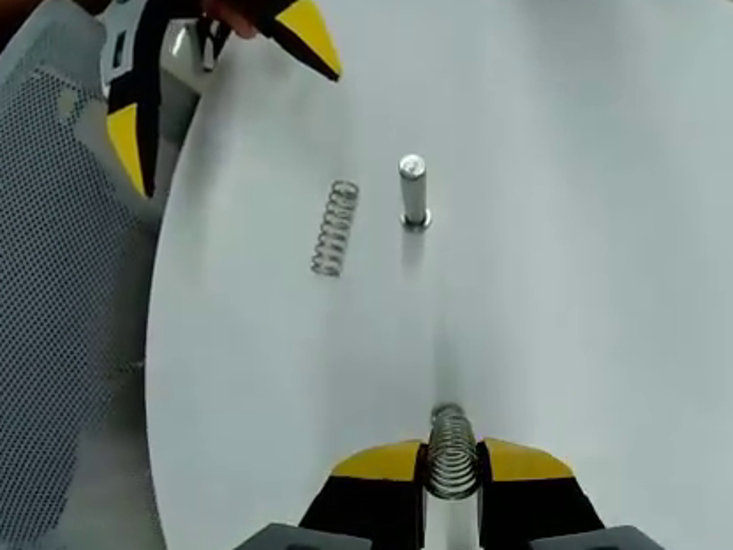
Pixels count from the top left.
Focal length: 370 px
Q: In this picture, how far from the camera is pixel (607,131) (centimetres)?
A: 20.3 cm
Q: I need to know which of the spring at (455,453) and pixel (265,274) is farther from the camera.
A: Pixel (265,274)
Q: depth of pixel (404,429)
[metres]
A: 0.178 m
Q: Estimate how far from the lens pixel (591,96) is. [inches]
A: 8.3 in
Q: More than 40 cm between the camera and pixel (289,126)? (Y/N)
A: N
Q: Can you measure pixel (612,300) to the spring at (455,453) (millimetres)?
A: 137 mm
